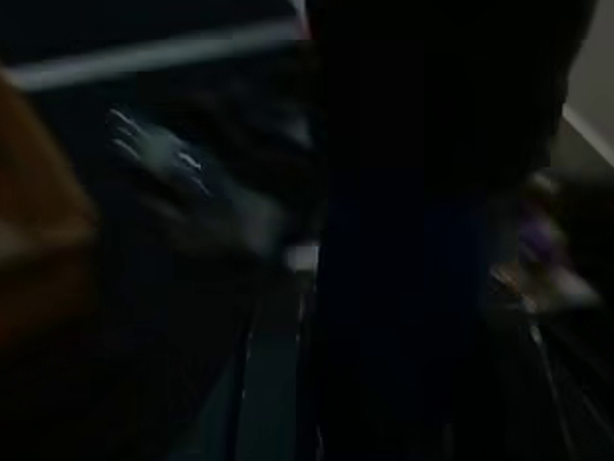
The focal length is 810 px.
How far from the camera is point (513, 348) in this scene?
0.081 m

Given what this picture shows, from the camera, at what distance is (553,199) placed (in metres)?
1.057

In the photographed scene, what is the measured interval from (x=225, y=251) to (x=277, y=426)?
2.986 ft

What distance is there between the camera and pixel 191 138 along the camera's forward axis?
106.7cm

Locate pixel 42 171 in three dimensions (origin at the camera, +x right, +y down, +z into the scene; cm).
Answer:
(-26.3, -5.8, 80.4)

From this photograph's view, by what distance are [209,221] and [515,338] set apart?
0.916 meters

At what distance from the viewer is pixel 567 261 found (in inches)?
39.93

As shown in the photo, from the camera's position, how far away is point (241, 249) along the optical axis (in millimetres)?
986

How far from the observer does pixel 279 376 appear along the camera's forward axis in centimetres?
7.9

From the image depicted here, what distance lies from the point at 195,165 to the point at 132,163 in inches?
3.26

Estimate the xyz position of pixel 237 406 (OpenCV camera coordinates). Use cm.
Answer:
(-0.7, 1.7, 8.0)

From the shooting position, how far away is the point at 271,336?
0.084m

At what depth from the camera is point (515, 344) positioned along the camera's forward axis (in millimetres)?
82

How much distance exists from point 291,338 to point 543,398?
0.081 feet

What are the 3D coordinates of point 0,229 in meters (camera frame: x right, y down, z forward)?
(-0.351, -0.002, 0.933)

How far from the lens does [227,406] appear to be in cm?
8.2
